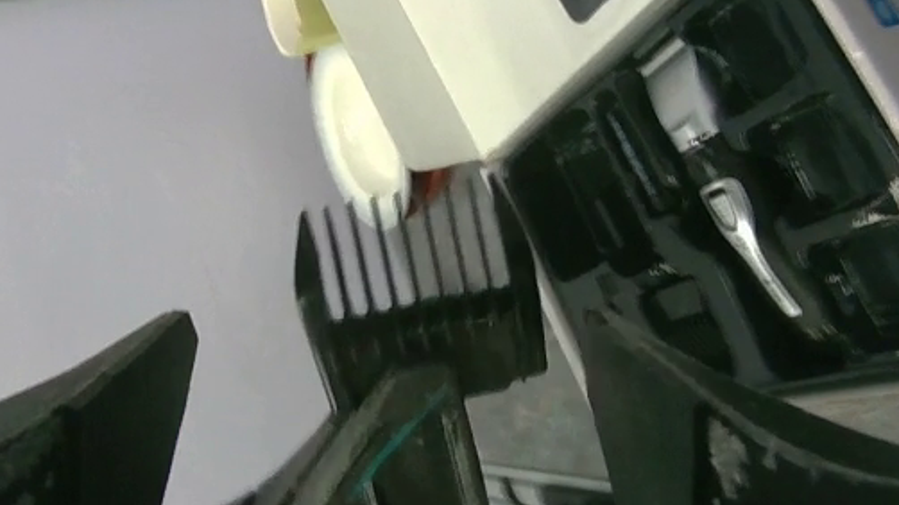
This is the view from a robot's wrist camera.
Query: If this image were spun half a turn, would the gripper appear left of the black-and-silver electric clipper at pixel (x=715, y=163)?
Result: no
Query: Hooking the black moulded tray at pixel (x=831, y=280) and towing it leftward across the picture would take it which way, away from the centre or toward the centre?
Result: toward the centre
